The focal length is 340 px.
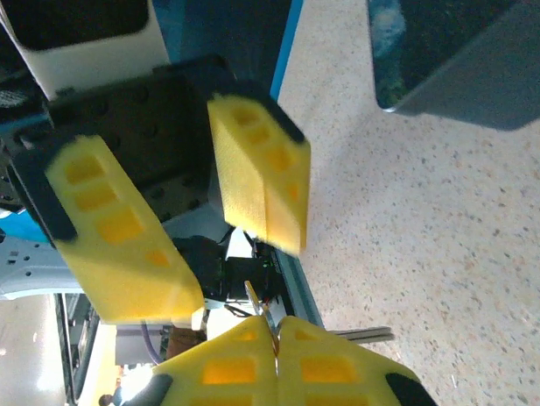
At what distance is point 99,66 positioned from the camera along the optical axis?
12.5 cm

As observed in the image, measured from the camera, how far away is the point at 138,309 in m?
0.090

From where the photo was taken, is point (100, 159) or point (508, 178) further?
point (508, 178)

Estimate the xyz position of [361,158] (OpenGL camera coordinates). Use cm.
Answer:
(8.3, 4.0, -30.8)

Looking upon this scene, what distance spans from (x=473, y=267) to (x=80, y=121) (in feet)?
0.659

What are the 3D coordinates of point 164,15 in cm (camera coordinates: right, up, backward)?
(-17.6, 31.4, -57.6)

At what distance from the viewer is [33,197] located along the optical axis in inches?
3.72

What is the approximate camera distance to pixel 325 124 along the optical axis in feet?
1.281

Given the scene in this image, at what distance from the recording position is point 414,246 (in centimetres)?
23.1

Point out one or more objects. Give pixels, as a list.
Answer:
- key (366, 332)

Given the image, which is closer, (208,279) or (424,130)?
(424,130)

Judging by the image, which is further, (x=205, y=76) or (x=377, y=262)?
(x=377, y=262)

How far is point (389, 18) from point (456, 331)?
0.554 feet

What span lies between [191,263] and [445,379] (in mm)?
320

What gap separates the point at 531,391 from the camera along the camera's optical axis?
0.150 meters

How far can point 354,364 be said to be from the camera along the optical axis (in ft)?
0.219

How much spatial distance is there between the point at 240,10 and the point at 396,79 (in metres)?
0.534

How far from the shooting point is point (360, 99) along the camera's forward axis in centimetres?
32.1
